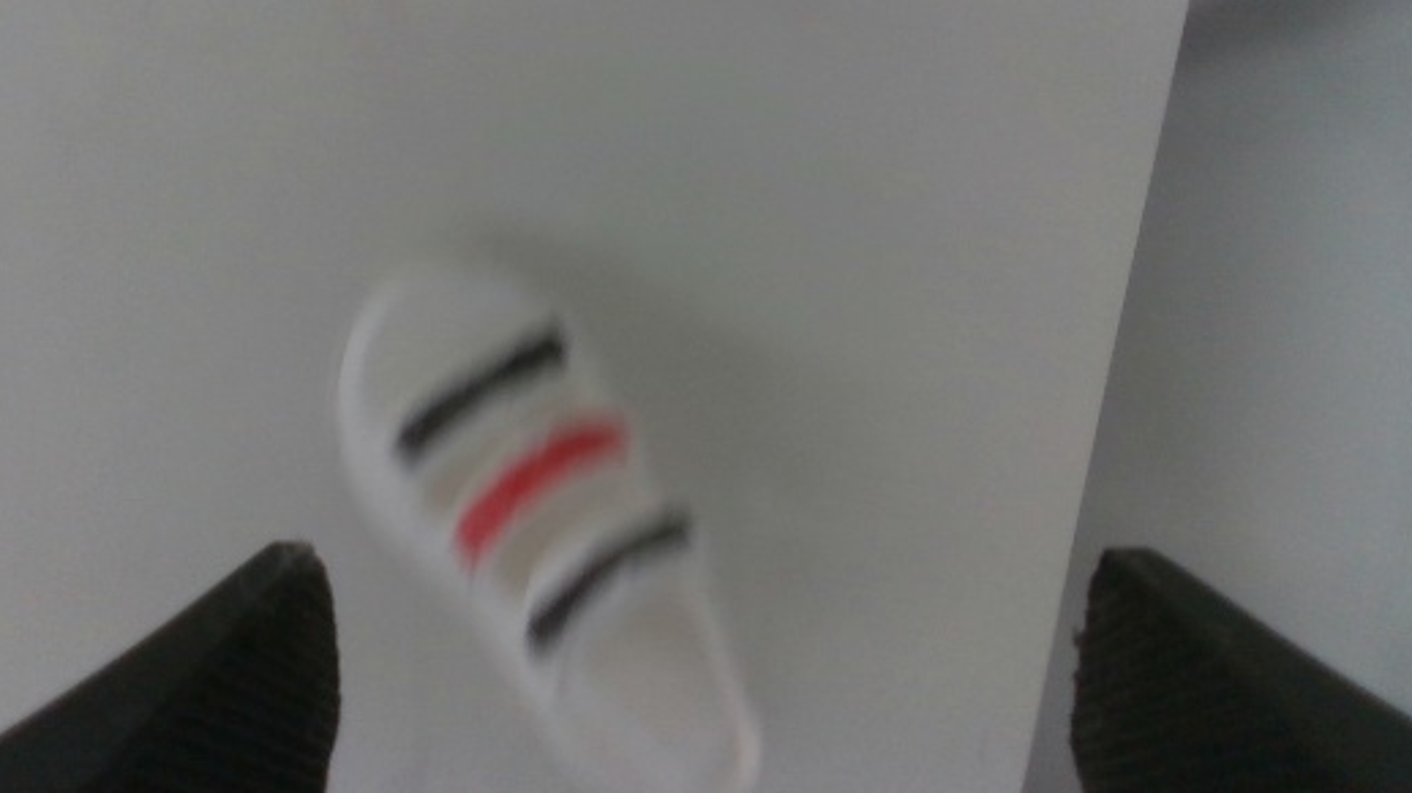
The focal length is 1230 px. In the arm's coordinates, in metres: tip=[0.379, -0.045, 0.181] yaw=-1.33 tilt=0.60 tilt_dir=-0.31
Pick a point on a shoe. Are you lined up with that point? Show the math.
Shoe: pixel (538, 513)
Where the gripper would land if it went straight down: (453, 565)
Error right in the image ≈ 0.014 m
Error up in the image ≈ 0.010 m
Image right, in the arm's axes = (cos(yaw), sin(yaw)) = (cos(-1.33), sin(-1.33)) = (0.238, -0.971)
Image up, in the arm's axes = (-sin(yaw), cos(yaw)) = (0.971, 0.238)
Move = error right × image right + error up × image up = 0.014 × (0.238, -0.971) + 0.010 × (0.971, 0.238) = (0.013, -0.011) m
Target = tip + move = (0.379, -0.045) + (0.013, -0.011) = (0.392, -0.056) m
Length of the move = √(0.013² + (-0.011)²) = 0.017 m
Lined up (within 0.02 m)? 0.017 < 0.02, so yes
